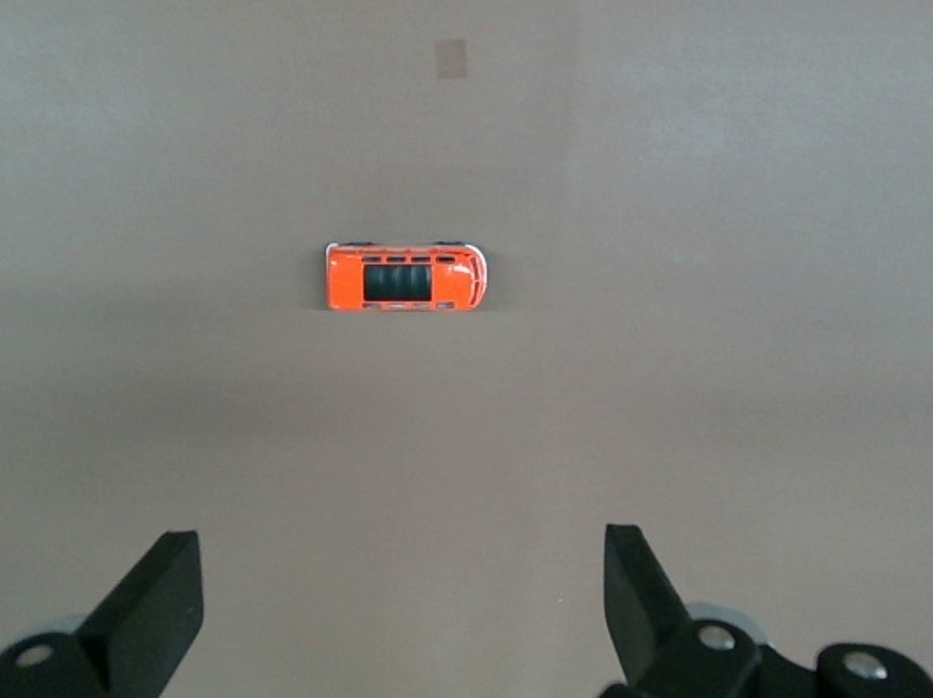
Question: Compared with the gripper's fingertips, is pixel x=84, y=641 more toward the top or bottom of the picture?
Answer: Bottom.

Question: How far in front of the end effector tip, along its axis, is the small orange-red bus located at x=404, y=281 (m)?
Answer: About 0.349 m.

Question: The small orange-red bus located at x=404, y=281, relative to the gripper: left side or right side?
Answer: Left.

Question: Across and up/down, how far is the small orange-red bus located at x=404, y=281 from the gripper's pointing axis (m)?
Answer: 0.024 m to the left / 0.033 m up.

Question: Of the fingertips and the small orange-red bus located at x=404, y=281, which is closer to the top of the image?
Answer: The small orange-red bus located at x=404, y=281.

